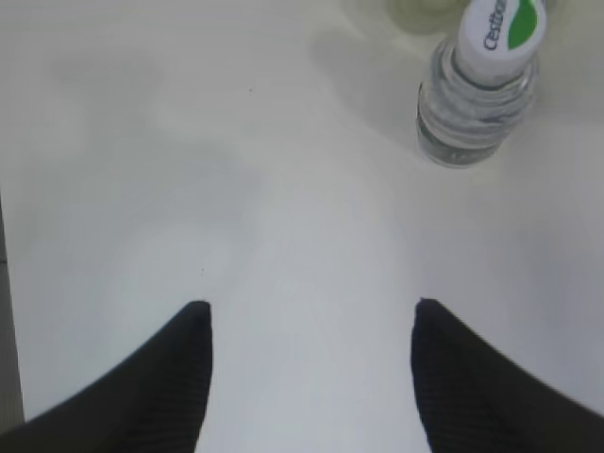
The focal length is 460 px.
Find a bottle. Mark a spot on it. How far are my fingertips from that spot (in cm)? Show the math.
Where the fingertips would meet: pixel (311, 333), depth ≈ 12.0 cm
Bottle: pixel (477, 94), depth ≈ 21.5 cm
Ahead = object depth − fingertip depth = 21.5 − 12.0 = 9.5 cm
Right of the fingertips ≈ 7.8 cm
Down from the fingertips ≈ -8.5 cm
Distance = √(ahead² + right² + down²) = √(9.5² + 7.8² + (-8.5)²) = 14.9 cm
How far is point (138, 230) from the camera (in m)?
0.413
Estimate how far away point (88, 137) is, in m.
0.432
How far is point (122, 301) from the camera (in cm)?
41.2
